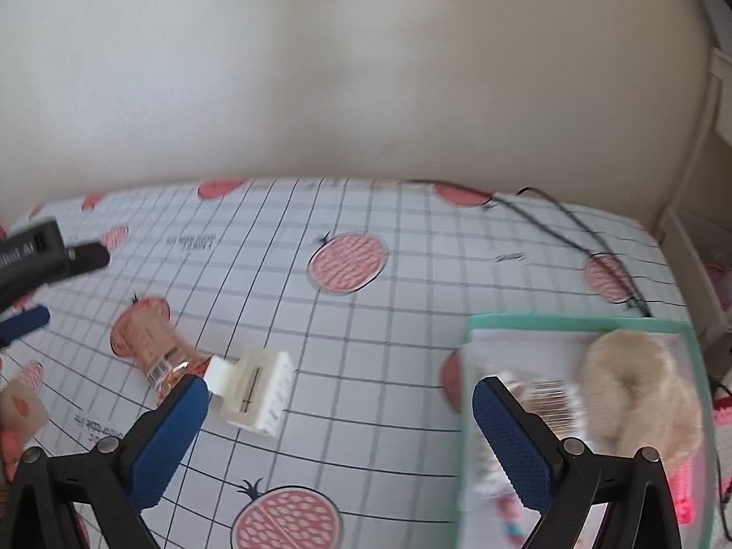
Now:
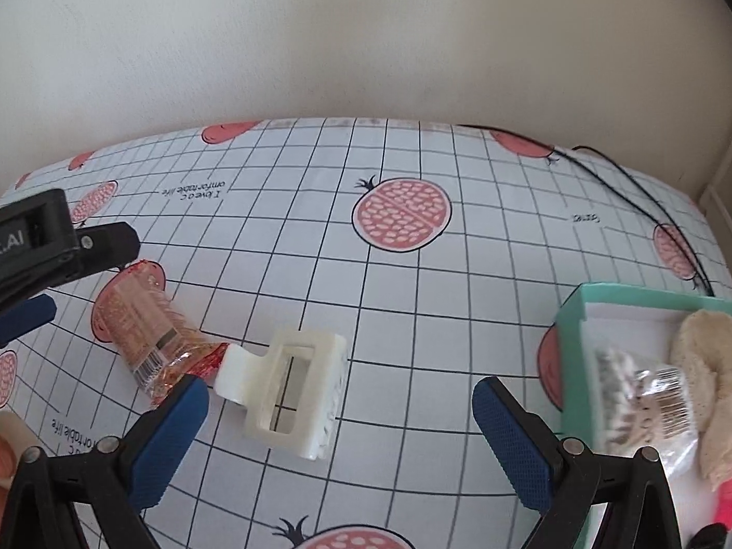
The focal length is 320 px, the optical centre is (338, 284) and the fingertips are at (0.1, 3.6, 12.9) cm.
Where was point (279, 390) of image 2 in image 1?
[246, 388]
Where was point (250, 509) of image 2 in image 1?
[223, 473]
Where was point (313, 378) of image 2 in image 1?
[264, 378]
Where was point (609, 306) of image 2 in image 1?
[504, 331]
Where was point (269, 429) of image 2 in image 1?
[237, 412]
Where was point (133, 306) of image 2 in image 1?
[147, 330]
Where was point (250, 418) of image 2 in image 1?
[224, 405]
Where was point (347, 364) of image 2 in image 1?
[294, 373]
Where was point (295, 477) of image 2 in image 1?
[255, 450]
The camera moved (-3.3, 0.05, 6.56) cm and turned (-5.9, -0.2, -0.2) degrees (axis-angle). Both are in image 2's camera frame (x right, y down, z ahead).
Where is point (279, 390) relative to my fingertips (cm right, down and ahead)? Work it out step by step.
Match in image 1: (246, 388)
Lens distortion: too large to triangulate
Depth ≈ 12.2 cm
Right of the camera ≈ -2.4 cm
Down from the camera ≈ 4.3 cm
Offset = (right, down, depth) - fingertips = (-2.4, 4.3, 12.2) - (0.1, 3.6, 12.9) = (-2.5, 0.7, -0.7) cm
Between the fingers? maybe
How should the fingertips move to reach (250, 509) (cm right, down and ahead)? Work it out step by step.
Match in image 1: (223, 473)
Lens distortion: noticeable, but triangulation still works here
Corrected for the turn = (223, 473) rotated by (5.9, 0.2, 0.2) degrees = (230, 430)
Parallax in y = 430 - 509 = -79 px
Pixels from centre = 430 - 284 = 146 px
Depth = (focal length * move down - pixels from centre * move ahead) / parallax = (320 * 0.05 - 146 * 6.56) / (-79) = (16 - 957.76) / (-79) = -941.76 / (-79) = 11.9 cm
Right of the camera ≈ -4.2 cm
Down from the camera ≈ 10.6 cm
Offset = (right, down, depth) - fingertips = (-4.2, 10.6, 11.9) - (0.1, 3.6, 12.9) = (-4.3, 7.0, -1.0) cm
Between the fingers? no
